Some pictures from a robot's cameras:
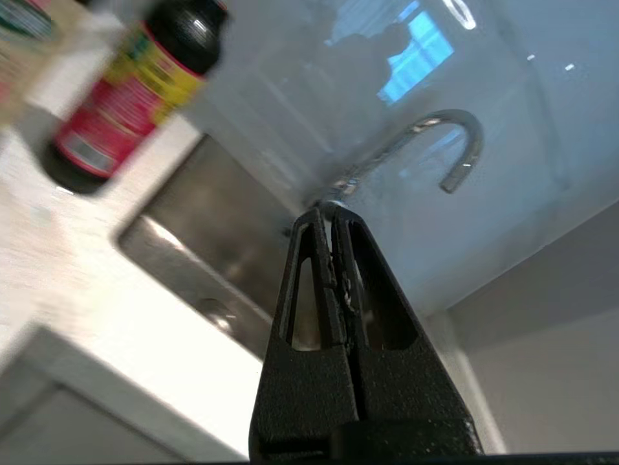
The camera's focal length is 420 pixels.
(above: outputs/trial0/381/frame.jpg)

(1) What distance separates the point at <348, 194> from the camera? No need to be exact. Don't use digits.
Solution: Seventy-eight centimetres
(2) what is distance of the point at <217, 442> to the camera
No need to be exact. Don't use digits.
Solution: Thirty-four centimetres
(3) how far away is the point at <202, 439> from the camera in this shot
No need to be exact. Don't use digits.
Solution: Thirty-four centimetres
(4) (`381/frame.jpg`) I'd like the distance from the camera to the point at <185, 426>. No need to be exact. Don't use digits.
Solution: Thirty-three centimetres
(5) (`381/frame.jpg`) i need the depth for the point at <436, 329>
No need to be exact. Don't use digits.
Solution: Ninety-two centimetres
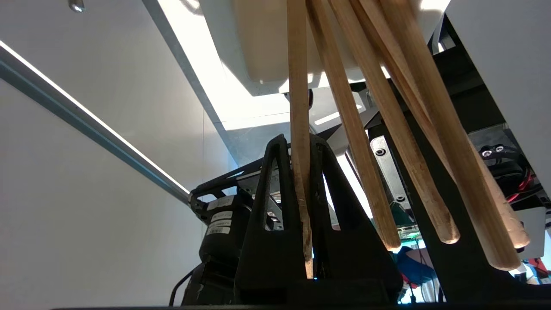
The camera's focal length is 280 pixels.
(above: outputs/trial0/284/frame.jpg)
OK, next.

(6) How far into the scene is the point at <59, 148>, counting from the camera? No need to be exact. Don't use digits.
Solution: Thirty-four centimetres
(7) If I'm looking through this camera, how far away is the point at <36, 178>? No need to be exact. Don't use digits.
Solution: Thirty centimetres
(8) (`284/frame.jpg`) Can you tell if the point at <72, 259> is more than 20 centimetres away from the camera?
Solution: Yes
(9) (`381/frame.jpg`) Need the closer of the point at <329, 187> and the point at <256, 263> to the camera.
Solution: The point at <256, 263>
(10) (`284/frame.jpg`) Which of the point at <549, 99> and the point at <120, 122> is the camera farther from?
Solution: The point at <120, 122>
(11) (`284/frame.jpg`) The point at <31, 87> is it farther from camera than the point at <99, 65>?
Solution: No
